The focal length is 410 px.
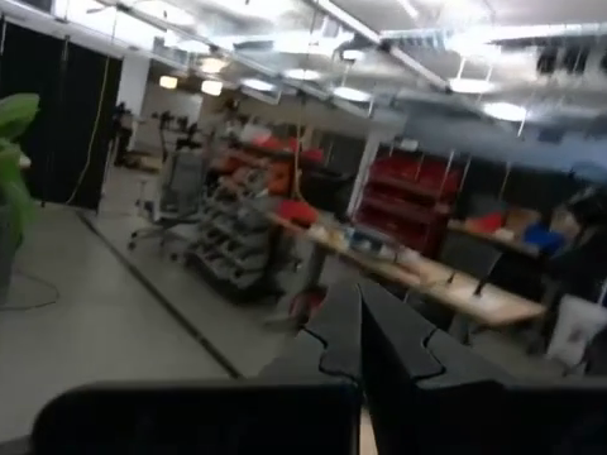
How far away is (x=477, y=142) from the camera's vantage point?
5084 millimetres

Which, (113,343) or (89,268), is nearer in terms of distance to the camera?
(113,343)

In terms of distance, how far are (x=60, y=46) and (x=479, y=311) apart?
388.0 cm

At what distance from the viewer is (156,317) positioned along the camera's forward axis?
269.3 centimetres

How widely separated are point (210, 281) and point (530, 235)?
11.174 feet

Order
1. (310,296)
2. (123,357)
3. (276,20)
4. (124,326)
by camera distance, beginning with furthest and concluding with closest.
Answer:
(276,20) > (310,296) > (124,326) > (123,357)

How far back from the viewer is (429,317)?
247.8cm

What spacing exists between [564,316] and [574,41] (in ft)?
8.527

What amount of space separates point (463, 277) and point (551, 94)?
2.992m

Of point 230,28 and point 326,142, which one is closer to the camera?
point 230,28

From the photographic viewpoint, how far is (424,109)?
5.404 m

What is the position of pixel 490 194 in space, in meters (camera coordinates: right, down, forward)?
(2.307, -0.414, 4.954)

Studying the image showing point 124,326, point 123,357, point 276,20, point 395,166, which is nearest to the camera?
point 123,357

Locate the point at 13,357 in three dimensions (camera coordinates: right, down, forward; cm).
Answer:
(-136.0, 60.9, 196.0)

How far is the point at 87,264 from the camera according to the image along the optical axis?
3231mm

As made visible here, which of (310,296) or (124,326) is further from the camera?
(310,296)

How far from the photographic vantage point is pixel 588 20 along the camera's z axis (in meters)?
3.345

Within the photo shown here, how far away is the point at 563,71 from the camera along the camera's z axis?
4264 mm

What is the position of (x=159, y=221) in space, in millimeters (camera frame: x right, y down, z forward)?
(-1233, -48, 3584)

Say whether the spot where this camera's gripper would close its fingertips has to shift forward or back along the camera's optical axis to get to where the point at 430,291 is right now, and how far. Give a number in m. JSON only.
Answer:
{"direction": "forward", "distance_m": 1.994}

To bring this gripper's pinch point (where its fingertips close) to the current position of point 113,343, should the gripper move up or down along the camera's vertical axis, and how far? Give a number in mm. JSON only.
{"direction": "down", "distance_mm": 616}

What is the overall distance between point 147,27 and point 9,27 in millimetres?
1864

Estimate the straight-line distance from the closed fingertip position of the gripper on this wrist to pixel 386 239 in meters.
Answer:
2.363

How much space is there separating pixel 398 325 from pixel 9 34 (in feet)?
14.158

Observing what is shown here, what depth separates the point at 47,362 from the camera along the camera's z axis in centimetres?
198.7

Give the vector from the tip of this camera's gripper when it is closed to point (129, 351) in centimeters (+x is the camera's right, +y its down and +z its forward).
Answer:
(-95.1, 65.3, 212.8)

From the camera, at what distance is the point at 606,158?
445.3cm
